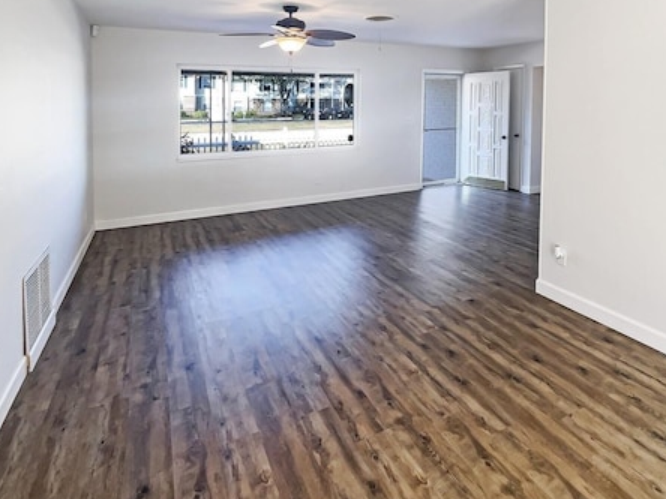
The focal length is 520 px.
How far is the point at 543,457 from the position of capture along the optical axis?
220 cm

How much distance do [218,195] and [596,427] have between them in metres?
6.10

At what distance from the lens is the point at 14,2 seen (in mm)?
2964

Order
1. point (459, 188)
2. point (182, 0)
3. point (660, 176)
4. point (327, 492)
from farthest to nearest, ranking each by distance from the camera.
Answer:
1. point (459, 188)
2. point (182, 0)
3. point (660, 176)
4. point (327, 492)

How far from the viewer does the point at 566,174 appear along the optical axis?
3630mm

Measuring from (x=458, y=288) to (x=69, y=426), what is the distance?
2.90 metres

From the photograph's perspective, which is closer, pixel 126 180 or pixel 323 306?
pixel 323 306

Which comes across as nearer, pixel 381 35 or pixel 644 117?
pixel 644 117

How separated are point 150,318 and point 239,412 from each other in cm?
153

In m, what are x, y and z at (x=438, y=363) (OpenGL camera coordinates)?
(0.64, -0.68, -3.08)

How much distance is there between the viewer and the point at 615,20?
3083 mm

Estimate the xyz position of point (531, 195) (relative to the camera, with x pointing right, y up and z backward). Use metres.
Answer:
(3.35, 0.91, -8.45)

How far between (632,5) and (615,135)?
784 mm

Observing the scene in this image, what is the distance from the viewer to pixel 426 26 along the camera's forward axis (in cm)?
626

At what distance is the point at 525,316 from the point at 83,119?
16.0 ft

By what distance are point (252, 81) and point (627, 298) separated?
234 inches

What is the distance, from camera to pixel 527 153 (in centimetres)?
861

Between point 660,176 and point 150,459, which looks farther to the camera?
point 660,176

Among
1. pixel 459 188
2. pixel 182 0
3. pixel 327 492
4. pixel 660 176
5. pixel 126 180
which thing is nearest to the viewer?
pixel 327 492

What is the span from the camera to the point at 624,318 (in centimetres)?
330

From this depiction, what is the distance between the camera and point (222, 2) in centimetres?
485

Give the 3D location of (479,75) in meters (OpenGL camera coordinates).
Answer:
(2.61, 3.09, -8.93)

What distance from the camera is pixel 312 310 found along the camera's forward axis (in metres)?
3.95
